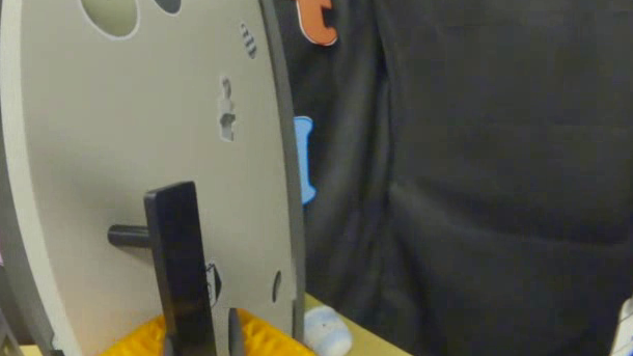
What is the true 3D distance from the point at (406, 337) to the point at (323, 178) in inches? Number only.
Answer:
32.3
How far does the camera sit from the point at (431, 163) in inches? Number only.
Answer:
42.5
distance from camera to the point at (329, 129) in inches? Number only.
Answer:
41.2
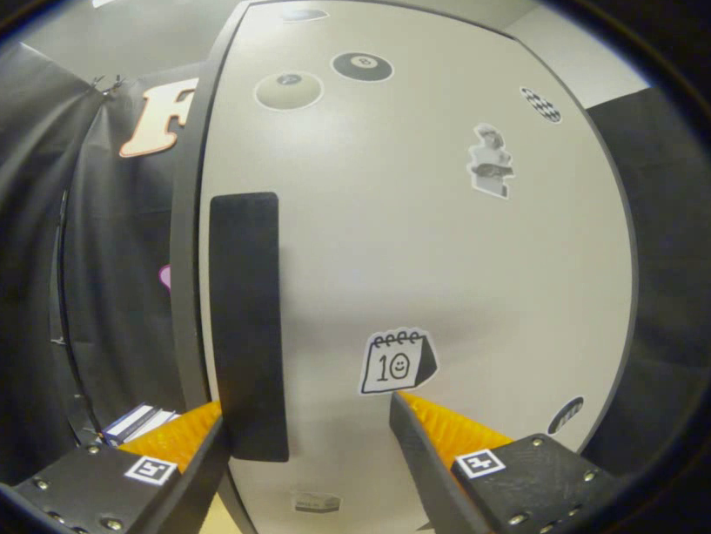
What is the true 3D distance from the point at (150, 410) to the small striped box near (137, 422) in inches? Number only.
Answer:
2.2
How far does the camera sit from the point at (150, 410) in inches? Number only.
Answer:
14.1
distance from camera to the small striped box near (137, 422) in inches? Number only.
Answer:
12.0
